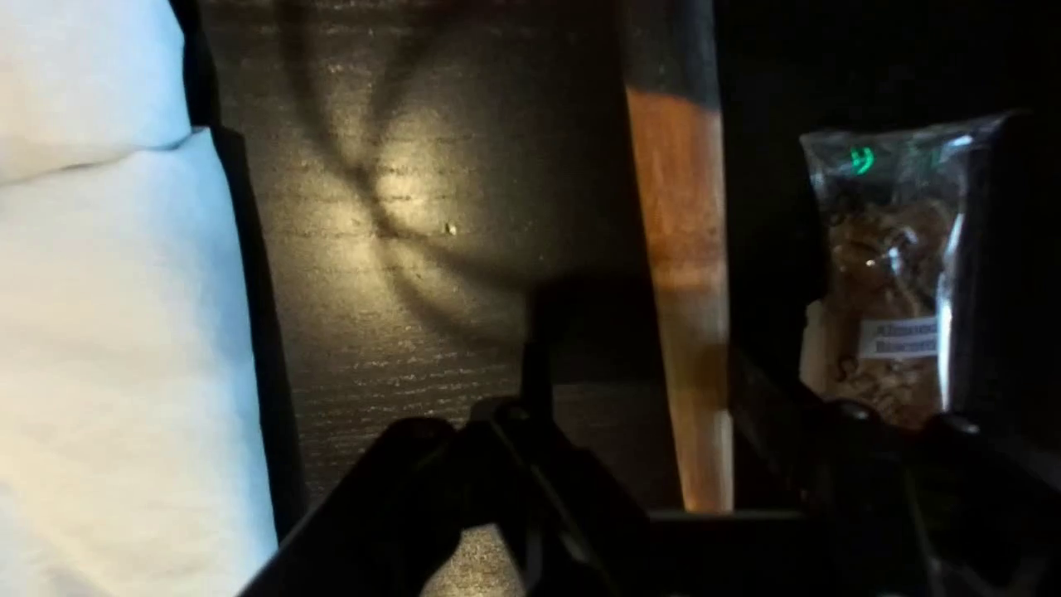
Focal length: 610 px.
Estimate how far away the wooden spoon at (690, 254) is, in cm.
14.9
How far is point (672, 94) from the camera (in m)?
0.144
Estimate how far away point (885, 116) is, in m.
0.153
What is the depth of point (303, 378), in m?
0.190
